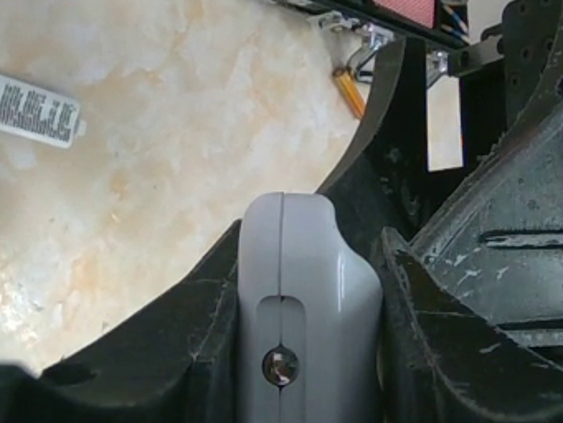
How far away from the viewer does the spot at pixel (x=463, y=372) sit in cm? A rough figure will do.
8

Does the small labelled tag at (x=15, y=106) lie beyond 16 centimetres of the camera? Reply YES or NO.
YES

Work out how far the spot at pixel (x=52, y=151) is from the camera's viewpoint. In cm, please. A rough figure will do.
34

Can you tell me which is farther away, the spot at pixel (x=281, y=278) or the spot at pixel (x=395, y=101)?
spot at pixel (x=395, y=101)

Need to know if the spot at pixel (x=98, y=223) is further from the camera than the spot at pixel (x=17, y=390). Reply YES or NO.
YES

distance camera the spot at pixel (x=537, y=14)
In cm, please. A rough figure will do.
21

